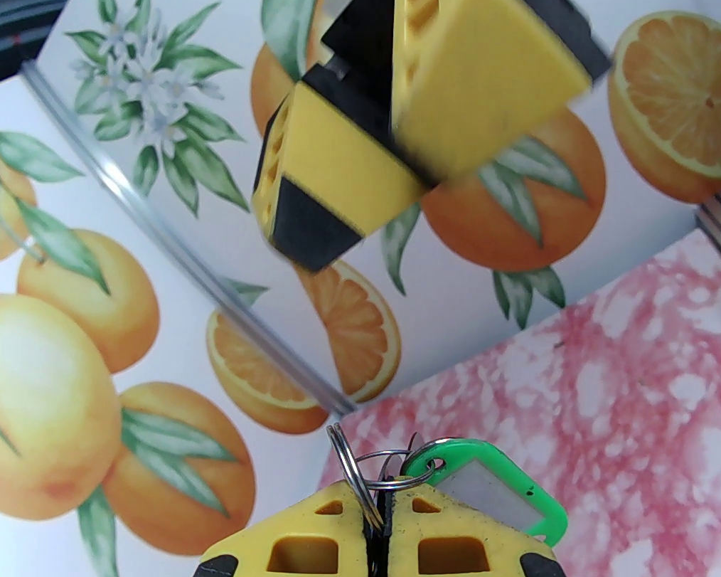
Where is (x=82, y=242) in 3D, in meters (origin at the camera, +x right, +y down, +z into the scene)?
(-0.446, -0.066, 0.670)

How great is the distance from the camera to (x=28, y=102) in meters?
0.66

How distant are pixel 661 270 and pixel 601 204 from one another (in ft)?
0.42

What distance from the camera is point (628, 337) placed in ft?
1.69

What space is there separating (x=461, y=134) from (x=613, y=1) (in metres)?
0.57

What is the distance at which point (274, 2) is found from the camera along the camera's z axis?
0.56 m

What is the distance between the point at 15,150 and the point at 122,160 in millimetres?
209

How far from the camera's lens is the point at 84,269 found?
0.65 m

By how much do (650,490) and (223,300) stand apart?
0.72m

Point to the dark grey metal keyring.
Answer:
(351, 474)

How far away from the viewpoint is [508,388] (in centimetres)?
62.5

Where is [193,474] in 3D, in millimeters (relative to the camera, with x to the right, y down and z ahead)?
(-247, 276, 639)

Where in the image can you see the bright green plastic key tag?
(494, 489)

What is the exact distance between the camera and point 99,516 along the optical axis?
49.6 centimetres

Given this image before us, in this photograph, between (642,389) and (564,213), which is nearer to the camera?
(642,389)

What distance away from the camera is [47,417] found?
509 mm

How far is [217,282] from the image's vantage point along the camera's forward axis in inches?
32.66

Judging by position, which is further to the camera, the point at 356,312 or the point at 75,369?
the point at 356,312

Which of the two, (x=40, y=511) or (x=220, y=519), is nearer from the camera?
(x=40, y=511)
